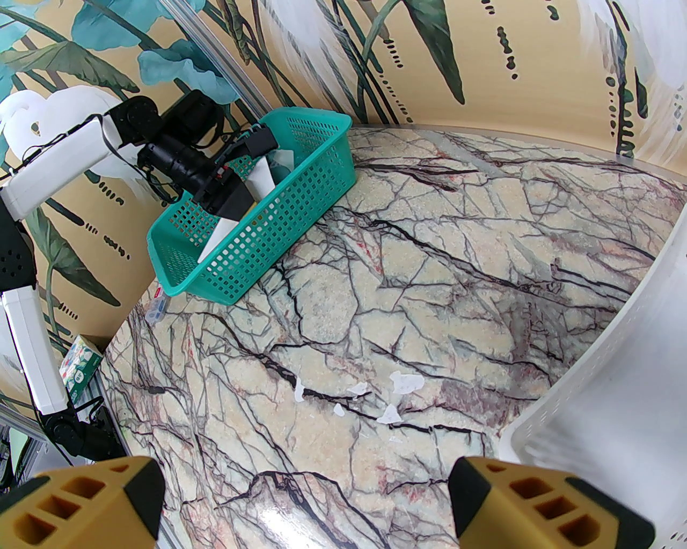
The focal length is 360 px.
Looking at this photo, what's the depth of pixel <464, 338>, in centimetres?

roughly 32.1 centimetres

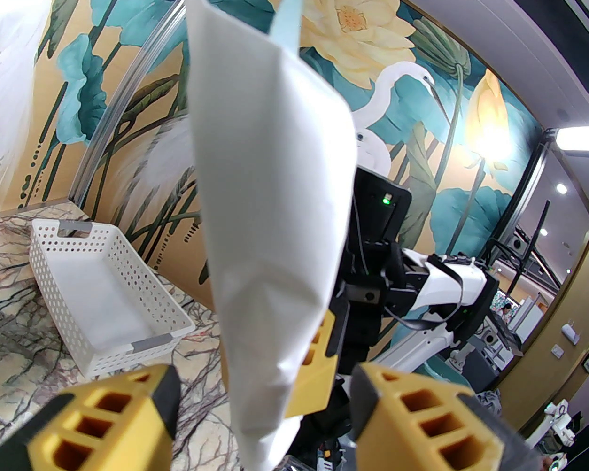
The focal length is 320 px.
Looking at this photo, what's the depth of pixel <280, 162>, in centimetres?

roughly 6.3 centimetres

